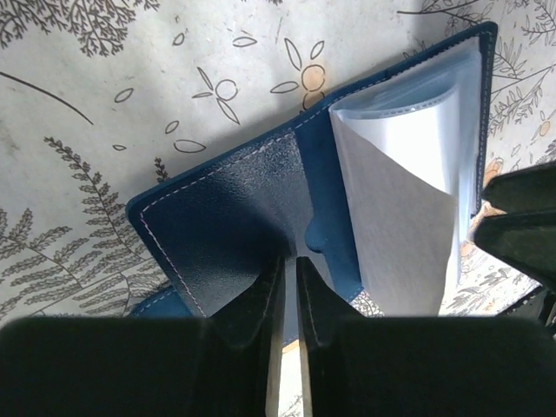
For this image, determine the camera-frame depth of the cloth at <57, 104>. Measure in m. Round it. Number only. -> 0.10
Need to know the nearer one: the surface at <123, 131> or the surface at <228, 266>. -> surface at <123, 131>
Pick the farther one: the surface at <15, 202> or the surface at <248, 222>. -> surface at <248, 222>
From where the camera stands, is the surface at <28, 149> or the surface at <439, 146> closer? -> surface at <28, 149>
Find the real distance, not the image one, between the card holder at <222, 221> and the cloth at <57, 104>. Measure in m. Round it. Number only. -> 0.06
